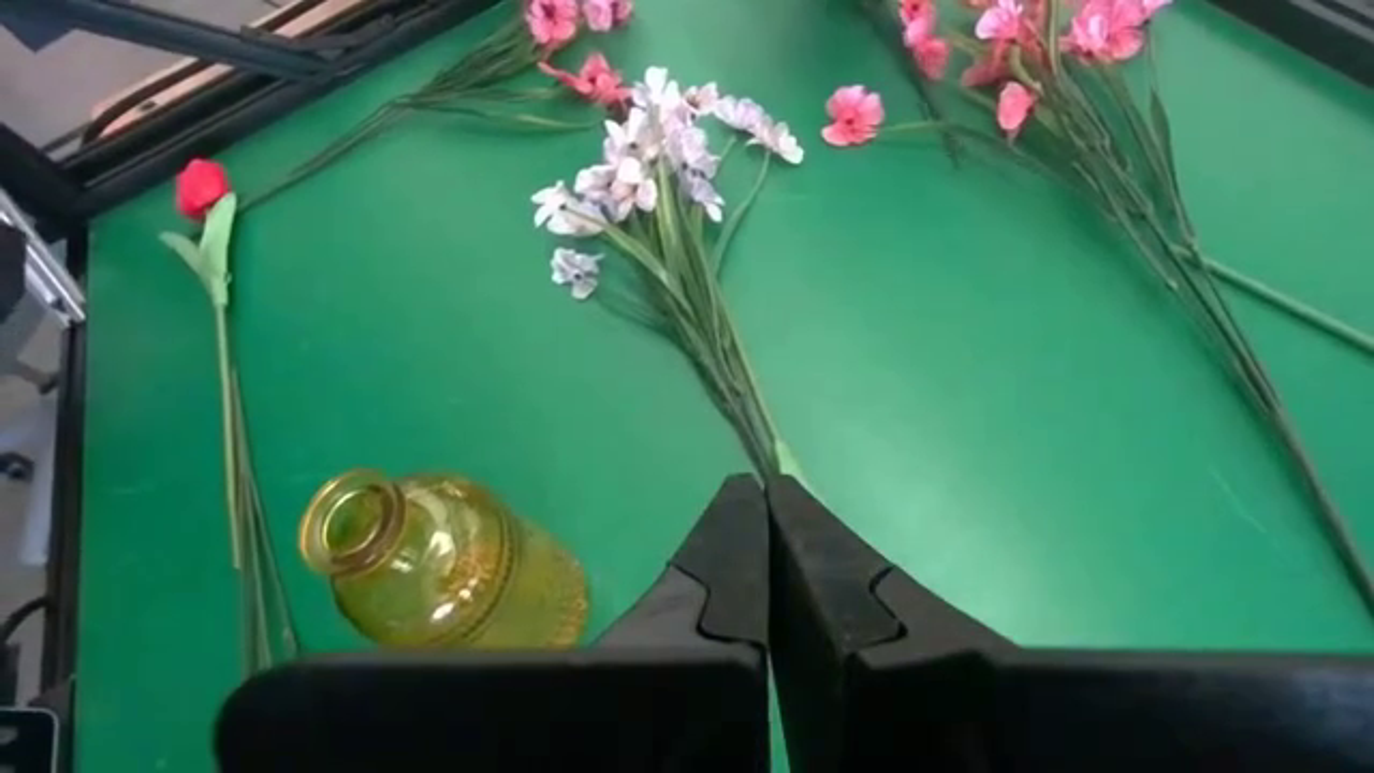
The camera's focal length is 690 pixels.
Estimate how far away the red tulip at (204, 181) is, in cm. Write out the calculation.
True span ≈ 4.6 cm
Endpoints: (179, 210), (220, 165)
Span in pixels = sqrt((220 - 179)^2 + (210 - 165)^2) = 61 px
Depth = focal length * true span / span in pixels = 690 * 4.6 / 61 = 52.0 cm
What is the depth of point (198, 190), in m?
0.523
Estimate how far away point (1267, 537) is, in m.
0.259
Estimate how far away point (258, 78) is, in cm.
56.6
